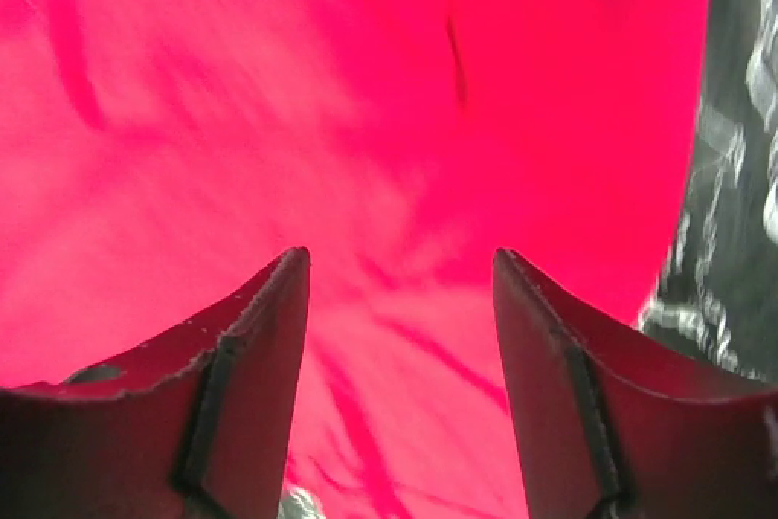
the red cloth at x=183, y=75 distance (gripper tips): 147 mm
